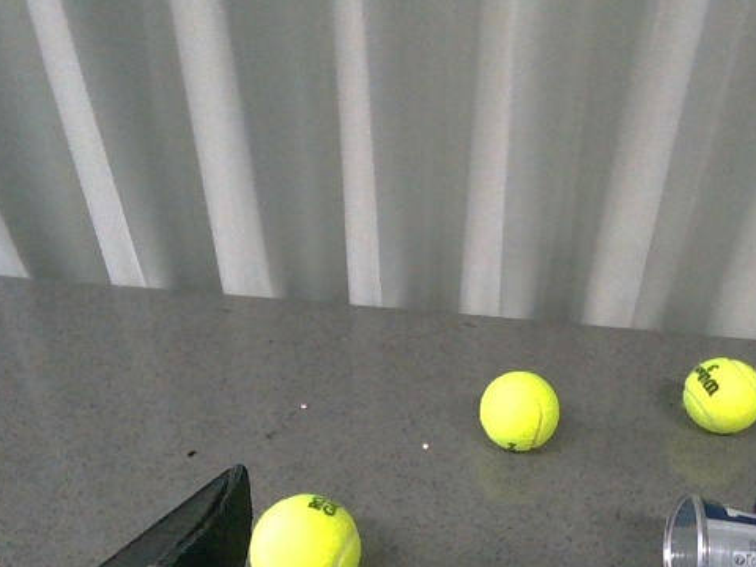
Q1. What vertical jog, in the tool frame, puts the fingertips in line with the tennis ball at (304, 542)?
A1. Just 8.2 inches down.

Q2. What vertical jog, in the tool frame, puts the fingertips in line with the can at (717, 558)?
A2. Just 8.5 inches down.

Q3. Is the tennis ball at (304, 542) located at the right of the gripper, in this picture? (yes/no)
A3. No

